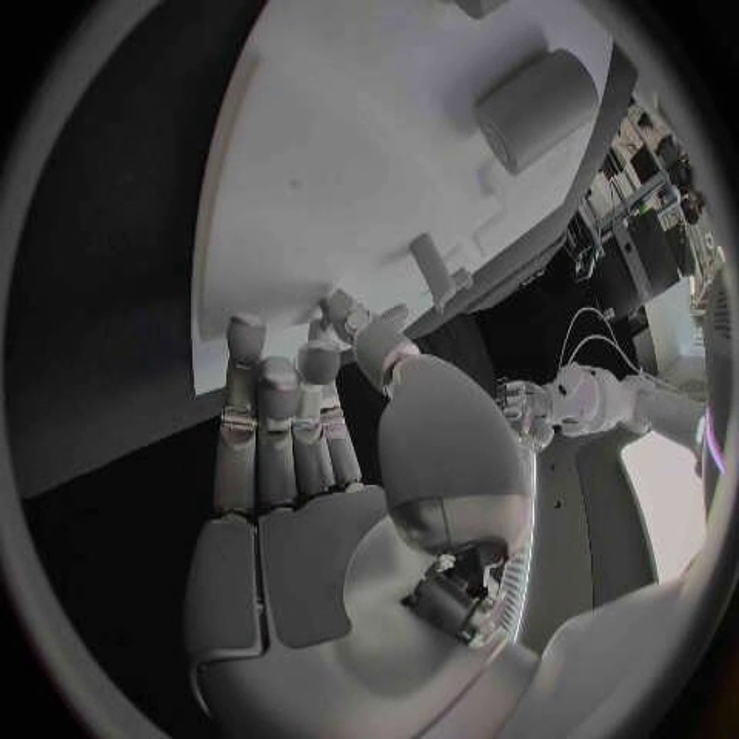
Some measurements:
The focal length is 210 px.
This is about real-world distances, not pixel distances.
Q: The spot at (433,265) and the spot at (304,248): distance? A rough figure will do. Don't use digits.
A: Eight centimetres
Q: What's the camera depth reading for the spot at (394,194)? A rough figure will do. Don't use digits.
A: Eight centimetres
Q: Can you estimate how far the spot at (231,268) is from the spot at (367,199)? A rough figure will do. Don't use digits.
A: Six centimetres
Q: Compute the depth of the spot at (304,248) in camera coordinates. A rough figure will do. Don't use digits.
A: Eight centimetres
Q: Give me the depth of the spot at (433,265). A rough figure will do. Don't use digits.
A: Twelve centimetres
